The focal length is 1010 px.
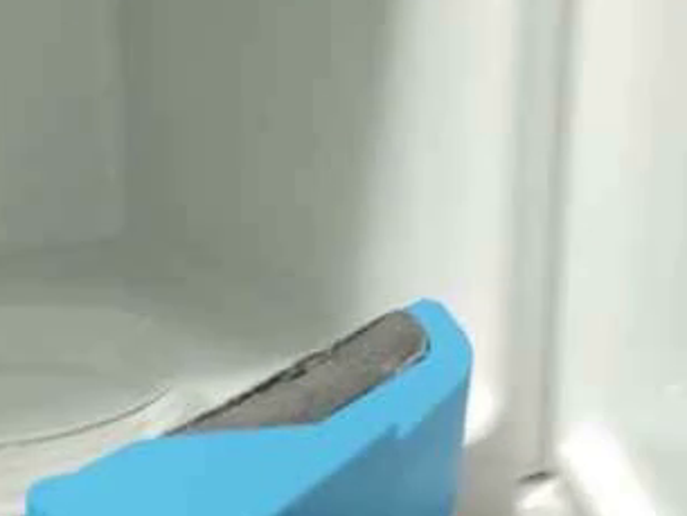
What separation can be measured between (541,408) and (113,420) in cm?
10.9

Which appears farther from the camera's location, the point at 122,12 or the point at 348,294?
the point at 122,12

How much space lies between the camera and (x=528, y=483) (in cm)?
26.5

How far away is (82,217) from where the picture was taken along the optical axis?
0.457 m

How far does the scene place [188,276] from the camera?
0.400 meters

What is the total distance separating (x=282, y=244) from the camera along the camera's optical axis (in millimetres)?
351

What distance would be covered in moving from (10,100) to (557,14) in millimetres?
271

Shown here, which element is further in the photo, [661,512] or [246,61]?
[246,61]

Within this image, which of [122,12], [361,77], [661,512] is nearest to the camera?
[661,512]

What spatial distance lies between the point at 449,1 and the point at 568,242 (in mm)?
69

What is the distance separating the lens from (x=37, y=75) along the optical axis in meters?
0.433

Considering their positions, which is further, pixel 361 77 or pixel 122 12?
pixel 122 12

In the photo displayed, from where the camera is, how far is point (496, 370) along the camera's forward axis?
260mm

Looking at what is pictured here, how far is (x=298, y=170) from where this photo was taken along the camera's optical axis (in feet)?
1.105

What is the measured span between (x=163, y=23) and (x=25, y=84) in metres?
0.071

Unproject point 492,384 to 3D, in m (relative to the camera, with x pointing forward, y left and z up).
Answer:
(0.261, -0.037, -0.032)

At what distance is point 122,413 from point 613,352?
113 millimetres

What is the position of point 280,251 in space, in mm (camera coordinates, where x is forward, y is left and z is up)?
(353, 22, 2)

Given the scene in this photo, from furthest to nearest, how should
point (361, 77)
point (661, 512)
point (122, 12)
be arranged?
point (122, 12) → point (361, 77) → point (661, 512)

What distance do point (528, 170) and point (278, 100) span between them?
0.119 meters

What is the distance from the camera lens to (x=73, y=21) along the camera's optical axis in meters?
0.435

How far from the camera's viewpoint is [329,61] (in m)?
0.314

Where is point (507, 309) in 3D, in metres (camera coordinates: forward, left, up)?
(0.258, -0.041, -0.013)
